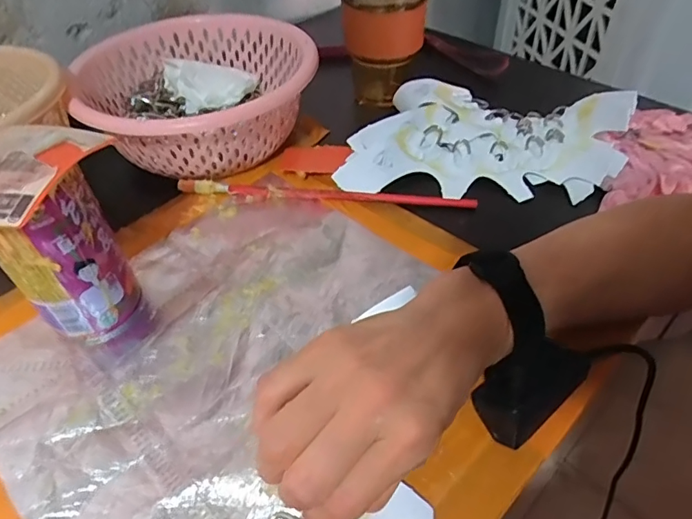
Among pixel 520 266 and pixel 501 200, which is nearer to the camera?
pixel 520 266

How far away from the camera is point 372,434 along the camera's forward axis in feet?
0.68

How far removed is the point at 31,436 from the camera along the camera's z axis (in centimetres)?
28.8

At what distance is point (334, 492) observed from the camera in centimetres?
20.2

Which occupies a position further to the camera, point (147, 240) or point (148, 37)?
point (148, 37)

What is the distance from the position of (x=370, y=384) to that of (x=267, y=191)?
0.27m

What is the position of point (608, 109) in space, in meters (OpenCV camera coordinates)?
(0.236, -0.135, 0.440)

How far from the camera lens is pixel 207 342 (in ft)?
1.10

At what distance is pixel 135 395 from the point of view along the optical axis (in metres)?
0.31

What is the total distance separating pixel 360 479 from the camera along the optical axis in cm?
20.4

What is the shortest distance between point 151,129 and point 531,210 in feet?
1.06

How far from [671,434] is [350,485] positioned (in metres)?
1.11

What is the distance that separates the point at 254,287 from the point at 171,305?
61mm

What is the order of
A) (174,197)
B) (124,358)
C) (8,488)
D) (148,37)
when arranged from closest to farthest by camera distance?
1. (8,488)
2. (124,358)
3. (174,197)
4. (148,37)

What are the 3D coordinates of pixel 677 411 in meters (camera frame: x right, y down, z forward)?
(0.690, 0.317, 1.015)

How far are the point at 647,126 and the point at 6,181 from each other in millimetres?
508

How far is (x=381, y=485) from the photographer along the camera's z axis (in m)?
0.20

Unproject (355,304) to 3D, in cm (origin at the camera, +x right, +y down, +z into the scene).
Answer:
(0.7, 3.3, 35.8)

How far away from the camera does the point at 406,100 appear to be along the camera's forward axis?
50.9 cm

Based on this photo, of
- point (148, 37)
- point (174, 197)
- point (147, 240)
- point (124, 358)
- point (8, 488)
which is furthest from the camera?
point (148, 37)

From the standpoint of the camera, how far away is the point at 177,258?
1.299 feet

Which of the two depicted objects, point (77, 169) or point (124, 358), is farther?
point (124, 358)

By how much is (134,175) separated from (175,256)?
0.402 feet
